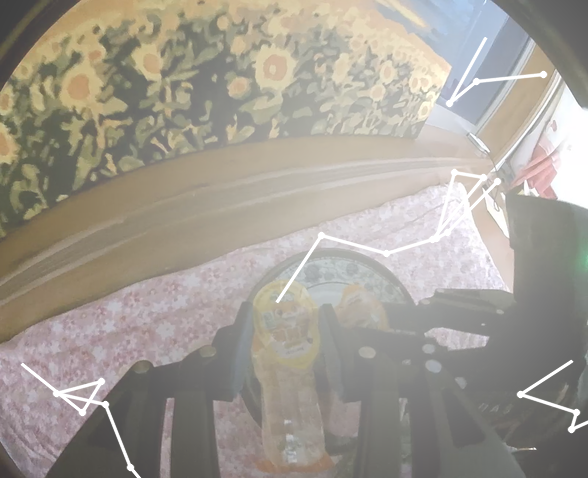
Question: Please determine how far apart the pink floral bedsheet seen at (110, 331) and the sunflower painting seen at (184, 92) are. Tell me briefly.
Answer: 16.3 centimeters or so.

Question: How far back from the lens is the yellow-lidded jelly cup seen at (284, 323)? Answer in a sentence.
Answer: The depth is 12.1 centimeters.

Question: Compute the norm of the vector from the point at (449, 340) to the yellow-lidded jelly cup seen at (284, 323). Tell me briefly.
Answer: Just about 21.3 centimeters.

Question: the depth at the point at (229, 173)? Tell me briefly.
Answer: Maybe 13.0 centimeters.

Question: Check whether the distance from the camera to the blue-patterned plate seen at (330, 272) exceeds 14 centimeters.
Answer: Yep.

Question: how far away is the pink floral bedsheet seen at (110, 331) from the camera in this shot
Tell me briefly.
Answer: About 11.9 centimeters from the camera.

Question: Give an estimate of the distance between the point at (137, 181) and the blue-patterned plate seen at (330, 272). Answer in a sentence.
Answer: I get 16.6 centimeters.

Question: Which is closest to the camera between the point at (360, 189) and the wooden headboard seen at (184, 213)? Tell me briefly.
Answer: the wooden headboard seen at (184, 213)

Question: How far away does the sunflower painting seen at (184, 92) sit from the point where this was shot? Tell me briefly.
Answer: About 9.0 centimeters from the camera.

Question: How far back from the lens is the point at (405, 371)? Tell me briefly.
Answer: Roughly 6.6 centimeters from the viewpoint.

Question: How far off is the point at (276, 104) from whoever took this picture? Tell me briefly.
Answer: Maybe 12.5 centimeters.

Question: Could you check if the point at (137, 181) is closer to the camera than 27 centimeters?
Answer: Yep.

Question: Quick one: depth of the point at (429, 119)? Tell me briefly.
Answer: Looks like 29.3 centimeters.

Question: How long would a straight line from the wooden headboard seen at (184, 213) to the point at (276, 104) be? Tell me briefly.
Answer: Best guess: 9.1 centimeters.

